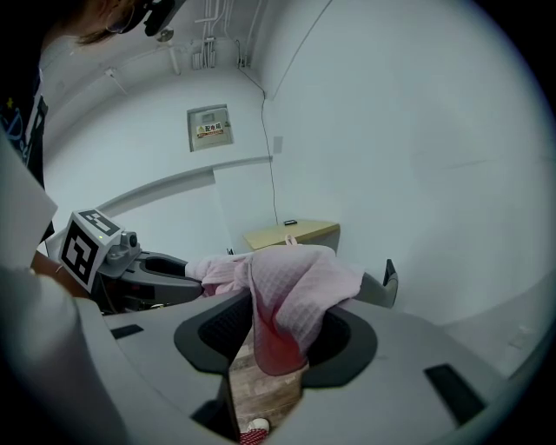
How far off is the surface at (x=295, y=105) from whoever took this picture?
0.861 m.
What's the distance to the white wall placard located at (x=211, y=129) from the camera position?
1.131 m.
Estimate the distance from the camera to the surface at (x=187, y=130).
1.031 m.
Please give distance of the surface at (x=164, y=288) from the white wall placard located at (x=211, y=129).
1.589 m.
